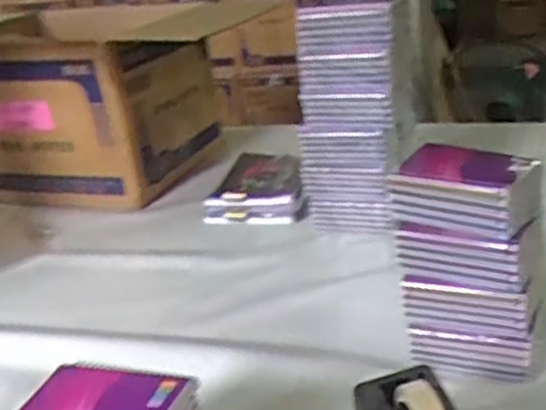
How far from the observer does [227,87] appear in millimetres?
2244

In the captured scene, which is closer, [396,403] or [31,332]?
[396,403]

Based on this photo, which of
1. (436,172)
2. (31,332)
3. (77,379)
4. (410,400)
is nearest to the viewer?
(410,400)

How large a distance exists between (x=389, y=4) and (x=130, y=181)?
0.519m

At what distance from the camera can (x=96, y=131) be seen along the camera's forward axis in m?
1.170

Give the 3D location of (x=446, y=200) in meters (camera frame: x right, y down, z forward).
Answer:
(0.164, -0.004, 0.662)

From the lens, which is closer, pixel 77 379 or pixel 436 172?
pixel 77 379

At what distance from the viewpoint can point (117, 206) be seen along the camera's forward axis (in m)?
1.232

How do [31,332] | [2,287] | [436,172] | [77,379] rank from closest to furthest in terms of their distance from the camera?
[77,379], [436,172], [31,332], [2,287]

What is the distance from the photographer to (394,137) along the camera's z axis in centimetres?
101.8

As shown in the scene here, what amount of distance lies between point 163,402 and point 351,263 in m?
0.428

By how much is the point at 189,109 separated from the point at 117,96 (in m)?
0.171

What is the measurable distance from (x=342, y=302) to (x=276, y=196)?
0.303 m

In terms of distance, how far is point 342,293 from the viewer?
90.5 cm

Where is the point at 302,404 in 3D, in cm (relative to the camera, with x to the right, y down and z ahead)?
(3.1, 20.9, 74.2)

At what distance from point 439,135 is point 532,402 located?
735 mm

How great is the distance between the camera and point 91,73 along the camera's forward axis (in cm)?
112.2

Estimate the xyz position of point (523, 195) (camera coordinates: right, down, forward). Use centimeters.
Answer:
(22.6, -0.9, 62.4)

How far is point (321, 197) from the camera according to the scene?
103.9cm

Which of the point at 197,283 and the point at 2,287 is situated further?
the point at 2,287

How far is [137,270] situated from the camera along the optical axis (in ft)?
3.411

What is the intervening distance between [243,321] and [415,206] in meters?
0.319

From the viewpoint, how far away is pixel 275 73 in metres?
2.065
